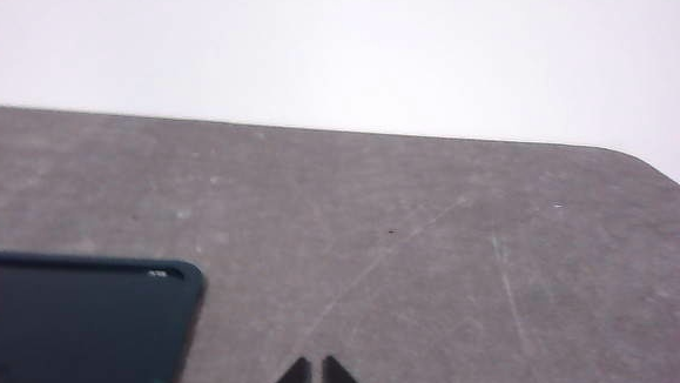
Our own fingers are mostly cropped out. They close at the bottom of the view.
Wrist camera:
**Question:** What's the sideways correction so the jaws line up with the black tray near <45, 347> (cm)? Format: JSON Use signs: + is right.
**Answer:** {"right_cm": -15.7}

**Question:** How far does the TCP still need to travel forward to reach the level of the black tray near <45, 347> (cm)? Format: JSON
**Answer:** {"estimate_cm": 16.4}

